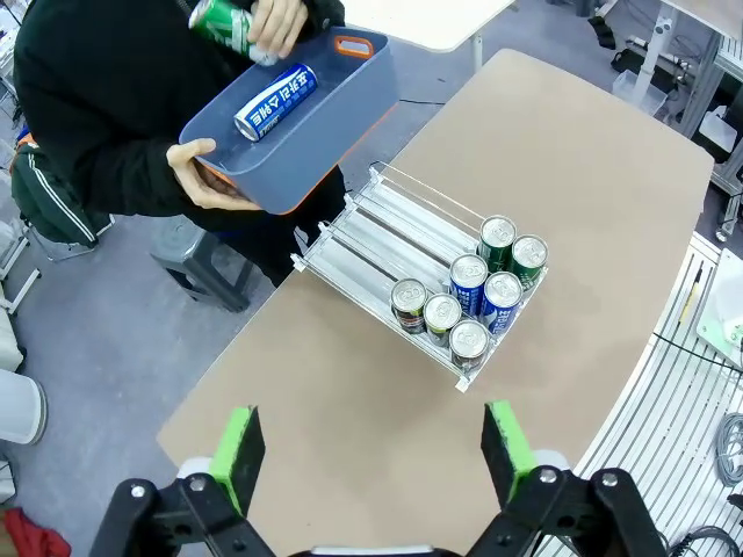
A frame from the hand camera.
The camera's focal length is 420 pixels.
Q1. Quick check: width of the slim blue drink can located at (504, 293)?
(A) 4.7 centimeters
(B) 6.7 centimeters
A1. A

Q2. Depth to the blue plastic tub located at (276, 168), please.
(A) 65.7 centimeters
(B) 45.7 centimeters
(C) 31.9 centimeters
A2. B

